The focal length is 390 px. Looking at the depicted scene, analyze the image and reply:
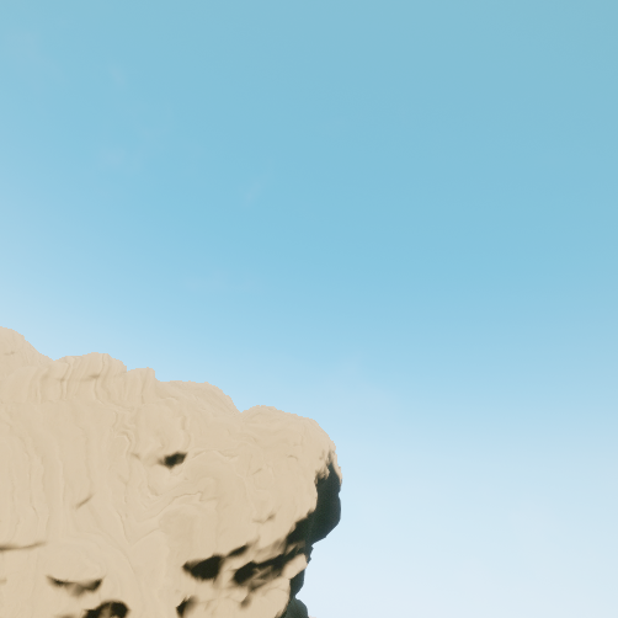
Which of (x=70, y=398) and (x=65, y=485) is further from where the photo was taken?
(x=70, y=398)

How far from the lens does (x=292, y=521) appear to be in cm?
3221

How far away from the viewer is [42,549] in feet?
85.2

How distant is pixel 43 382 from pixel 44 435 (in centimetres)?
749

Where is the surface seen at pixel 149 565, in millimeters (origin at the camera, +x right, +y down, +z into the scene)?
(-11083, 17550, 27229)

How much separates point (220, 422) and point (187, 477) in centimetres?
678

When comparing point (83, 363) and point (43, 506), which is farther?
point (83, 363)

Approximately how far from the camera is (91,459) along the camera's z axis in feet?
108

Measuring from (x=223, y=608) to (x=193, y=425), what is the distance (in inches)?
582

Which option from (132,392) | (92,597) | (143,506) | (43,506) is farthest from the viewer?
(132,392)

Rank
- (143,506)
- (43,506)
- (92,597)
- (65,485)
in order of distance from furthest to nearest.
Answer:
(143,506) → (65,485) → (43,506) → (92,597)

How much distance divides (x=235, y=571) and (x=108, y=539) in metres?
9.42

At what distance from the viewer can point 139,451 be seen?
1386 inches

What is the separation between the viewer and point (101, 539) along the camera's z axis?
27.8 metres

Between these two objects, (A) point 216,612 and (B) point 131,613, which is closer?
(B) point 131,613

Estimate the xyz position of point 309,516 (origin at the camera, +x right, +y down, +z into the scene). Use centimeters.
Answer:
(-18, 1708, 3352)

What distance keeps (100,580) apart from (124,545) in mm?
3381

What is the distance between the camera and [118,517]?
30.3 m

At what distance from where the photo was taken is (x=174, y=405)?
128 feet

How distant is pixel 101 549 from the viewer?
88.1 ft

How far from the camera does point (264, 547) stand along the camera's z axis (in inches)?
1209

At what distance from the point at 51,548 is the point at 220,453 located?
44.4 ft

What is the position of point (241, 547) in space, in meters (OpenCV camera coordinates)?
(-5.19, 17.68, 29.98)
